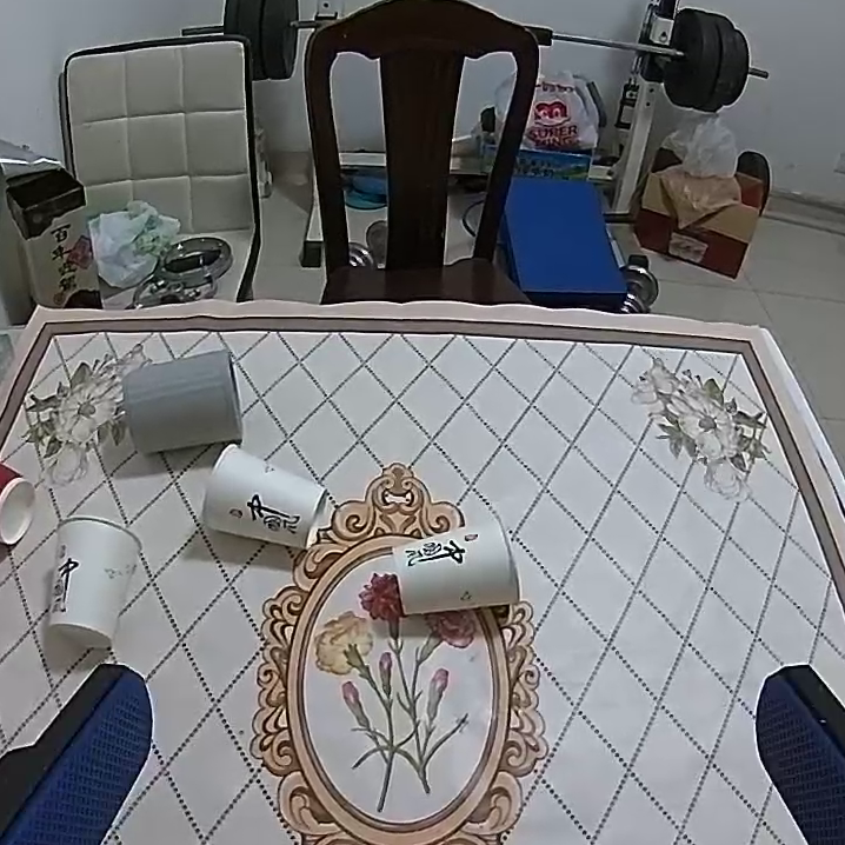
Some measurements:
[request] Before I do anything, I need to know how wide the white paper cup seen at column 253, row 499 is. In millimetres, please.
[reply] That'd be about 61 mm.
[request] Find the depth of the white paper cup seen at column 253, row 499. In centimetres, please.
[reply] Maybe 56.1 cm.
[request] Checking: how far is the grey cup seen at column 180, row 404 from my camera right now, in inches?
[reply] Depth: 23.9 in.
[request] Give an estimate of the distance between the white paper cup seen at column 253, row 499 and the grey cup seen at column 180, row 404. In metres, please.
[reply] Looks like 0.124 m.
